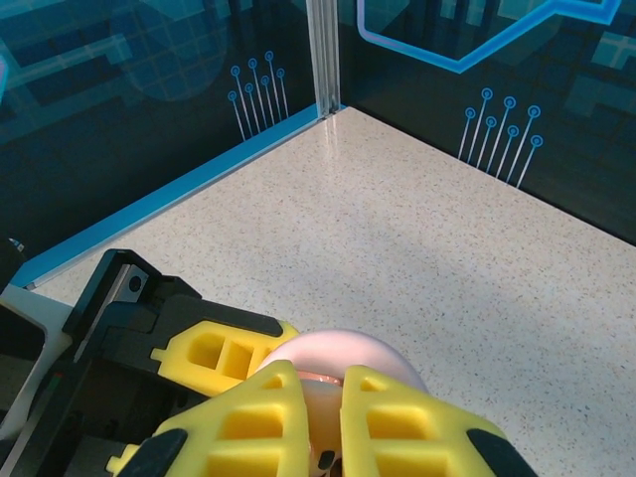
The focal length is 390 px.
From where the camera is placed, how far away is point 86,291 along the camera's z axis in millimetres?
134

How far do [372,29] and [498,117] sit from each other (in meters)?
0.271

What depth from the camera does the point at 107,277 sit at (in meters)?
0.138

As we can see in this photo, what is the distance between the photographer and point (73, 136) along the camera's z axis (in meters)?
0.562

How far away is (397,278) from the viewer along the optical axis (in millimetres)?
522

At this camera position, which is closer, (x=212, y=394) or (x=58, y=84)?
(x=212, y=394)

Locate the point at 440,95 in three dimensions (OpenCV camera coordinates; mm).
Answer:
(201, -243, 643)

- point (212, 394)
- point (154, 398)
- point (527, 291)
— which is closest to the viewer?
point (212, 394)

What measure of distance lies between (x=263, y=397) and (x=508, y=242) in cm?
54.9

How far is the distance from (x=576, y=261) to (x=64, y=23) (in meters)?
0.735

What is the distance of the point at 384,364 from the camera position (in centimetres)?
9.8

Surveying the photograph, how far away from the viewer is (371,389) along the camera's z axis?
0.265 ft

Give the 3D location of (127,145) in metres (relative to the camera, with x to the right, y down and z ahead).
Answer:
(-0.309, -0.156, 0.624)

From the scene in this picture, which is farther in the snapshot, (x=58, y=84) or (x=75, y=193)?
(x=75, y=193)

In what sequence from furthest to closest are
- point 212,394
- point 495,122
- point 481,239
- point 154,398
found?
point 495,122
point 481,239
point 154,398
point 212,394

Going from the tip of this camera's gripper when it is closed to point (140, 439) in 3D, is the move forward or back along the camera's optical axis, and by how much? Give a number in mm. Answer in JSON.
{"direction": "forward", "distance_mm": 41}

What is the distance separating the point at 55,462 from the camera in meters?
0.107

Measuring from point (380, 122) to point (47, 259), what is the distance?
63.3 cm

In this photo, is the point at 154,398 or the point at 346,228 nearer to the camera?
the point at 154,398

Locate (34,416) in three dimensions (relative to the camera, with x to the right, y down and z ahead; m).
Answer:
(-0.082, 0.050, 0.111)

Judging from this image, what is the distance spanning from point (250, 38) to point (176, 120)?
0.192 m

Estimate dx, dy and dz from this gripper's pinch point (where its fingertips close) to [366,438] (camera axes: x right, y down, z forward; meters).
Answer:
(0.006, -0.004, -0.033)

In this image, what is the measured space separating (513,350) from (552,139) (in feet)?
0.993

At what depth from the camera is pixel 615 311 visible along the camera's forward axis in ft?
1.531

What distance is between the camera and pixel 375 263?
541 millimetres

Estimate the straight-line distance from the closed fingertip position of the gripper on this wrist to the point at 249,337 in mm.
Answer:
36

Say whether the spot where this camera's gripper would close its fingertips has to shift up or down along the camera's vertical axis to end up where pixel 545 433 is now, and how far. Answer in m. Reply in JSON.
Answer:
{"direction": "down", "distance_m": 0.158}
